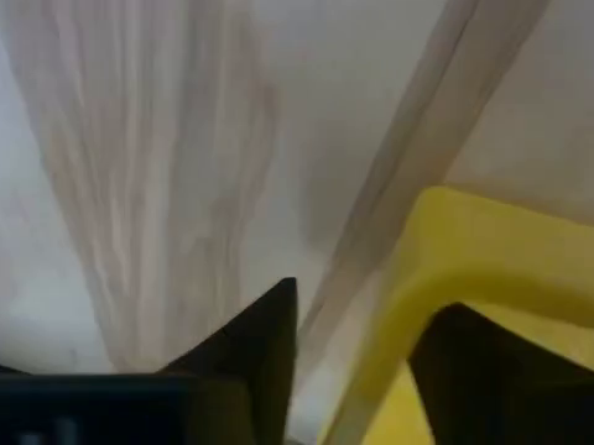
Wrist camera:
Q1. I'd like to know the distance between point x=529, y=31 and point x=89, y=26. (Unit: mm)
A1. Approximately 90 millimetres.

Q2. Point x=89, y=26: less than 200 millimetres from camera? Yes or no?
A2. yes

Q3. Which of point x=552, y=68 and point x=302, y=360 is at the greater distance from the camera?
A3. The farther one is point x=302, y=360.

Q4. Measure point x=145, y=371 to point x=193, y=354, straight line. (Unit: mm)
A4. Estimated: 139 millimetres.

Q5. What's the length of the vector from point x=302, y=360 to point x=552, y=68? (Unit: mm)
A5. Close to 125 millimetres.

Q6. Let me know the depth of point x=193, y=354. (Unit: mm)
A6. Looks like 65 millimetres.

Q7. At what distance from the camera does point x=145, y=371 appear? (Unit: mm)
A7. Its depth is about 185 millimetres.

Q8. Distance of point x=251, y=229 from the lens? (Unit: mm)
A8. I'd say 117 millimetres.

